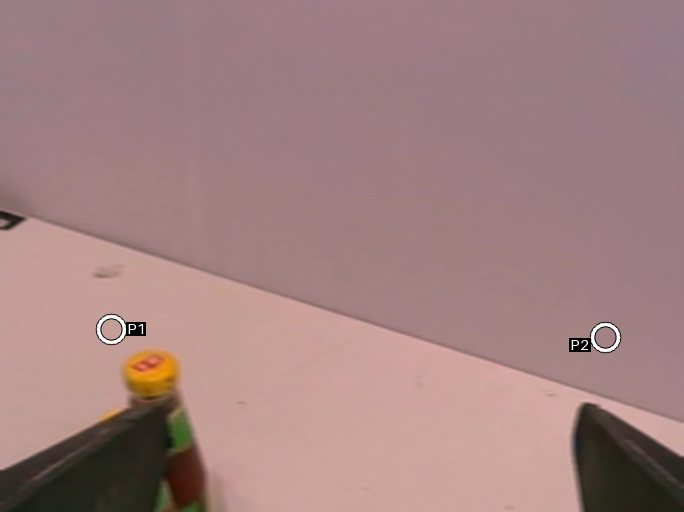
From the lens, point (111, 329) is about 796 mm away.
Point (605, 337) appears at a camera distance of 713 mm.
